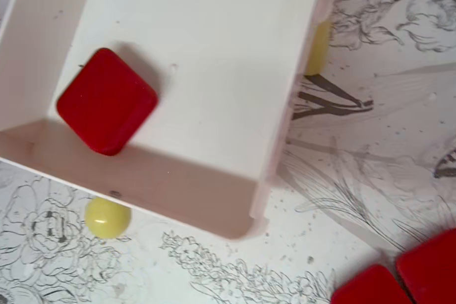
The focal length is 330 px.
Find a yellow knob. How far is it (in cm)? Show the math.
Pixel: (105, 214)
Endpoints: (85, 212), (127, 227)
Span in the image = sqrt((127 - 85)^2 + (227 - 212)^2) = 45 px
Actual span: about 2.7 cm
Distance = focal length * actual span / span in the image = 330 * 2.7 / 45 = 19.8 cm
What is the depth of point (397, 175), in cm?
29.3
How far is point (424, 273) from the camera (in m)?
0.26
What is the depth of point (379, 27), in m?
0.32
